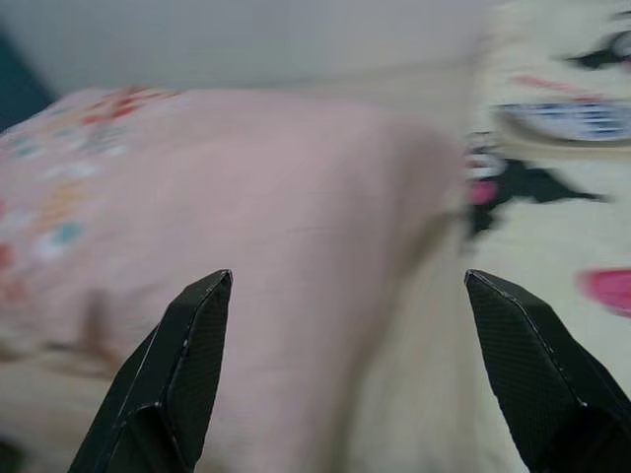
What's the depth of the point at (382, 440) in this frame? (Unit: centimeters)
It's about 38.7 centimeters away.
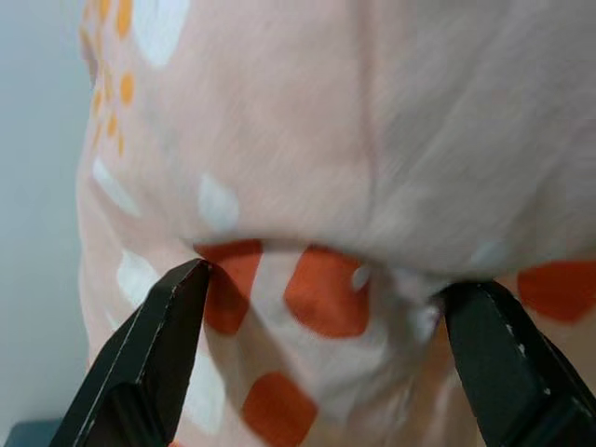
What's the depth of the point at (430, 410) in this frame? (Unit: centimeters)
It's about 10.9 centimeters away.
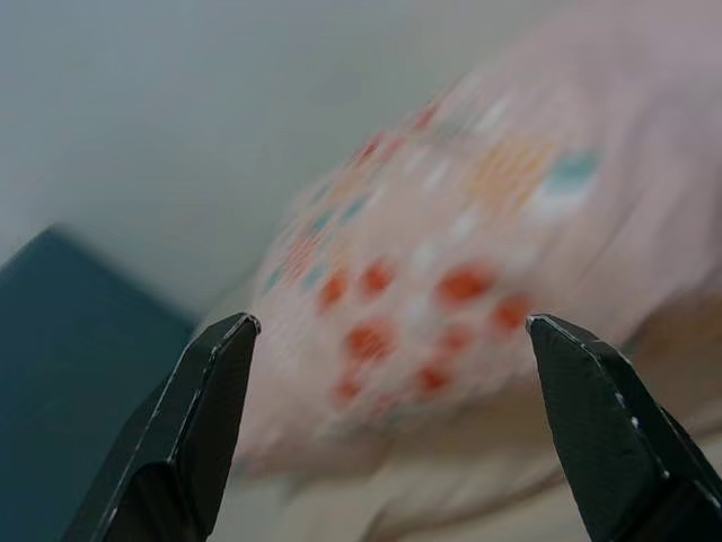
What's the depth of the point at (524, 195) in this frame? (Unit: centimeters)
It's about 29.1 centimeters away.
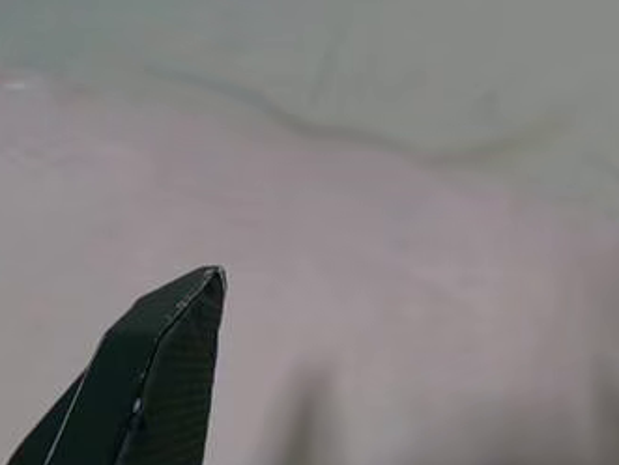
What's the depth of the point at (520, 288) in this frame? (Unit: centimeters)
It's about 20.2 centimeters away.
